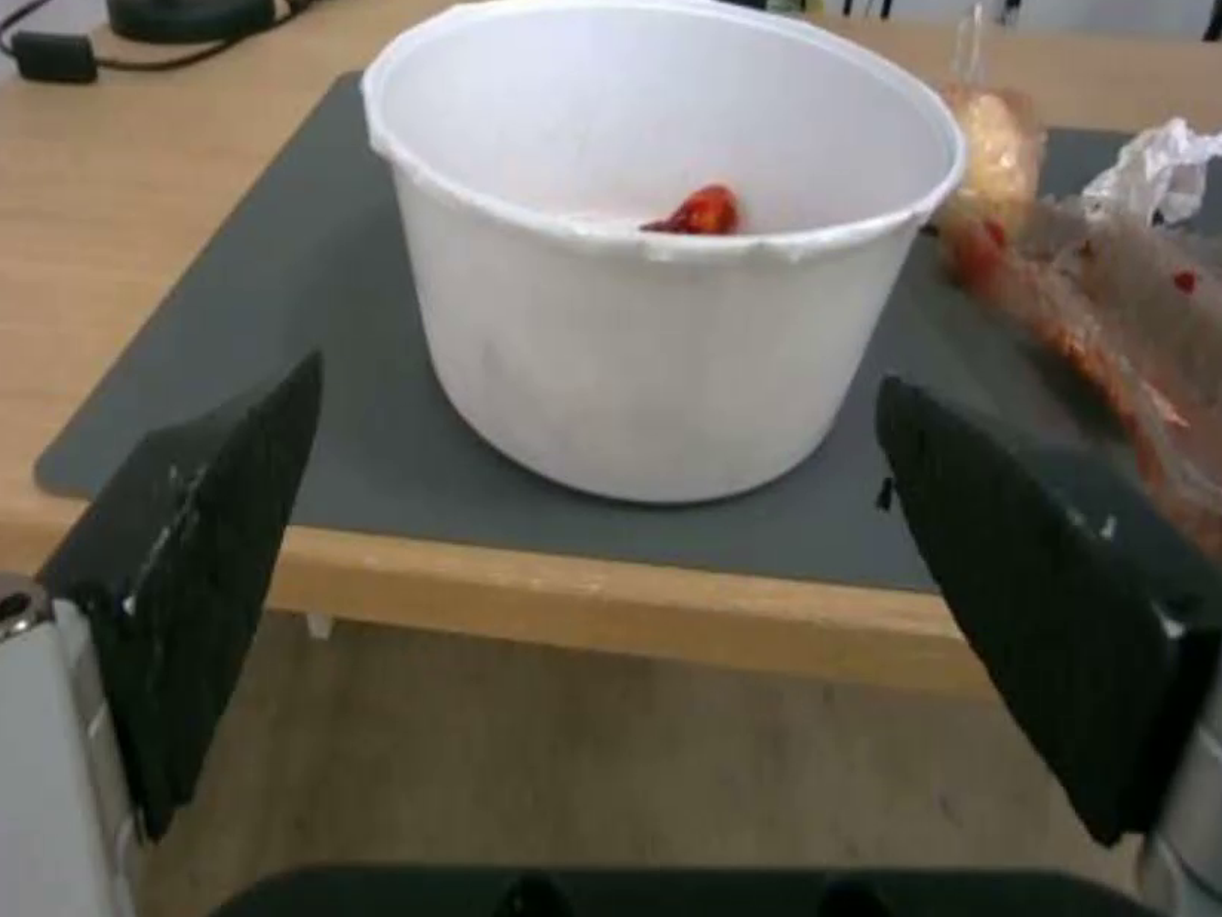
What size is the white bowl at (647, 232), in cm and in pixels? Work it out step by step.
Physical size ≈ 20.4 cm
Edge pixels: (363, 83), (863, 346)
Size in the image = √((863 − 363)² + (346 − 83)²) = 565 px
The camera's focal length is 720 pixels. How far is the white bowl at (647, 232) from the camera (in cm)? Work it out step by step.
Depth = focal length × physical size ÷ size in the image = 720 × 20.4 ÷ 565 = 26.0 cm
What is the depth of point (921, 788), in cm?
108.2
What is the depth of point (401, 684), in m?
1.193
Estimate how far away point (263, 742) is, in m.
1.119
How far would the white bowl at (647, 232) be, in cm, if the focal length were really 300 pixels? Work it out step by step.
Depth = focal length × physical size ÷ size in the image = 300 × 20.4 ÷ 565 = 10.8 cm
